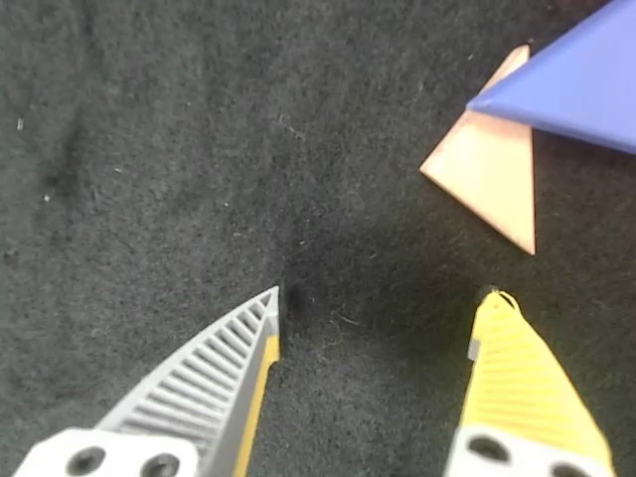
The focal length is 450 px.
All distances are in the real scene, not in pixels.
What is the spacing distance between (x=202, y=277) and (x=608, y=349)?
0.120 metres

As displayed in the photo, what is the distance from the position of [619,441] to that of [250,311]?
123mm

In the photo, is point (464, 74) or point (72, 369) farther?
point (72, 369)

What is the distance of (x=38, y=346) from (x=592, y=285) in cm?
16.3

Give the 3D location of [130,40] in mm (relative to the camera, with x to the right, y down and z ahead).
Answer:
(-46, -49, 110)

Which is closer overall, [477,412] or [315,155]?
[477,412]

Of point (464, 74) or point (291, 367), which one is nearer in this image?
point (464, 74)

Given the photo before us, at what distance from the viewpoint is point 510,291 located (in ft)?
0.416

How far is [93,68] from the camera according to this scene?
112 millimetres

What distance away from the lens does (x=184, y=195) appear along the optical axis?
122 millimetres

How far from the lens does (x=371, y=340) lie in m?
0.133

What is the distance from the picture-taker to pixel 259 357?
10.4 centimetres

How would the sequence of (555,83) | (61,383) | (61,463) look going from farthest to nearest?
(61,383) > (555,83) > (61,463)

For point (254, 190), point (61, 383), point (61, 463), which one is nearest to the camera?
point (61, 463)

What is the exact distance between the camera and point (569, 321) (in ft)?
0.423

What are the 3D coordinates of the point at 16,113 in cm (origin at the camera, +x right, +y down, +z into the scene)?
(-7.8, -3.2, 11.6)

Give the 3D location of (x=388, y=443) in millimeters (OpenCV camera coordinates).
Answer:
(22, 65, 143)

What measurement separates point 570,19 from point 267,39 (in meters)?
0.072

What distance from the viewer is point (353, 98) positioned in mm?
113

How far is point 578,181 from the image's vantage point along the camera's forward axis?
0.385 ft

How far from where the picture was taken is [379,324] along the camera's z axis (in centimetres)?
13.1

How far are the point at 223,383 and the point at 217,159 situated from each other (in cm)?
5.8

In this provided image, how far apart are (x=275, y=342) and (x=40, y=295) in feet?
0.241
